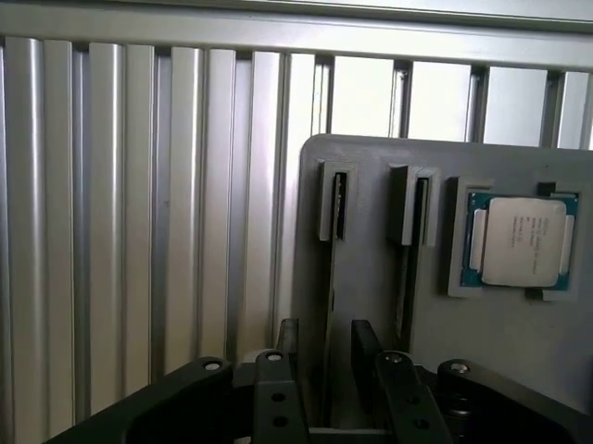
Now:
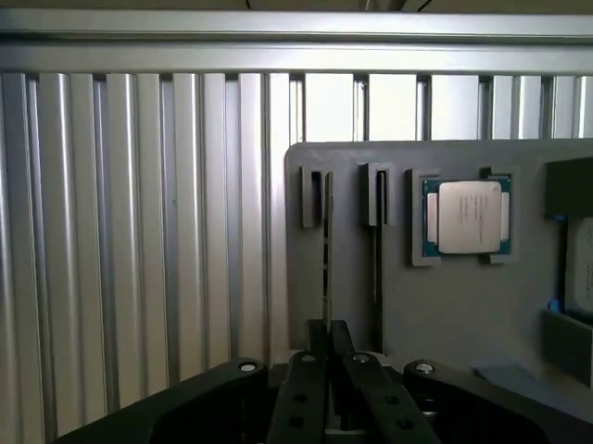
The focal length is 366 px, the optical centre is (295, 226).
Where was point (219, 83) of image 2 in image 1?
[227, 61]
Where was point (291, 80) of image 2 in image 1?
[317, 64]
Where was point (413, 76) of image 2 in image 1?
[467, 67]
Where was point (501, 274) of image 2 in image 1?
[553, 312]
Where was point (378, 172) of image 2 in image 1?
[419, 179]
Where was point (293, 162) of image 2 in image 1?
[311, 157]
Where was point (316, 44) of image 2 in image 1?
[350, 19]
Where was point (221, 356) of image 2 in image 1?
hidden
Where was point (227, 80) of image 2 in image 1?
[238, 58]
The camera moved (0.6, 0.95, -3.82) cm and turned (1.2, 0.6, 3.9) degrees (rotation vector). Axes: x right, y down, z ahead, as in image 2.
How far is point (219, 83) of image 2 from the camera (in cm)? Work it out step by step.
Match in image 1: (227, 61)
Lens distortion: small
Corrected for the turn = (227, 61) rotated by (-1.2, -0.6, -3.9) degrees = (213, 75)
Parallax in y = 75 - 83 = -8 px, too small to triangulate
Depth ~ 22.3 cm
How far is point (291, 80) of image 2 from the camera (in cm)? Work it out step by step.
Match in image 1: (317, 64)
Lens distortion: small
Corrected for the turn = (317, 64) rotated by (-1.2, -0.6, -3.9) degrees = (302, 72)
Parallax in x = 302 - 291 = 11 px
Pixels from centre = 302 - 295 = 7 px
Depth = (focal length * move right - pixels from centre * move ahead) / parallax = (366 * 0.6 - 7 * (-3.82)) / 11 = (219.6 - (-26.74)) / 11 = 246.34 / 11 = 22.4 cm
